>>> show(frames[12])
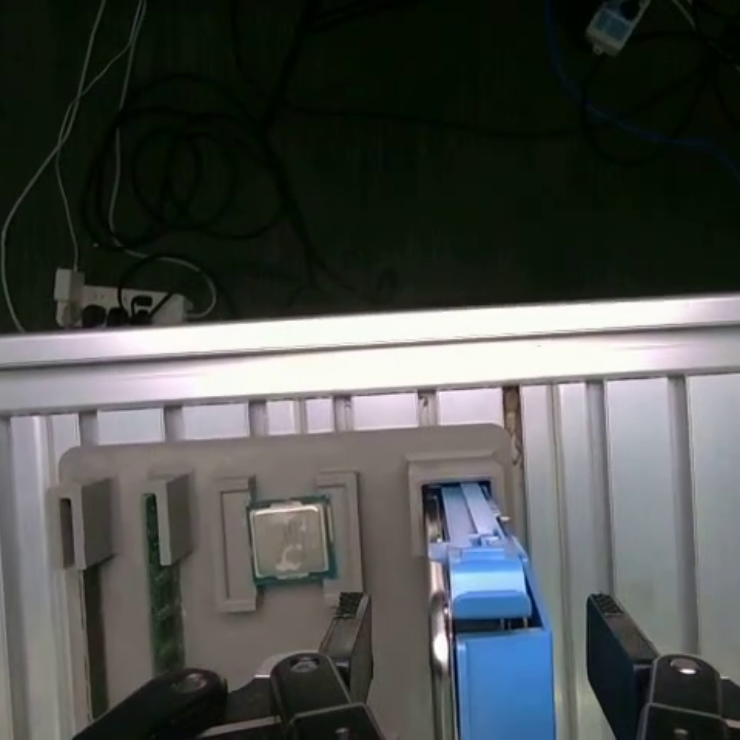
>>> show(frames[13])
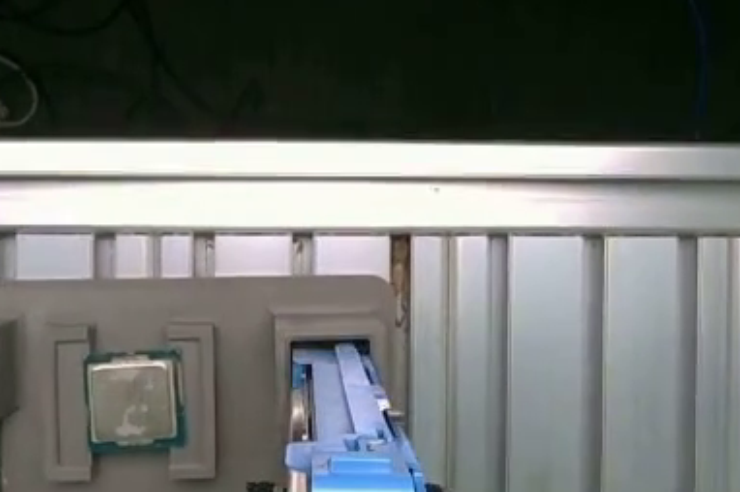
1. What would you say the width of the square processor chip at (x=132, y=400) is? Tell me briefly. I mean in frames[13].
Approximately 3.7 cm.
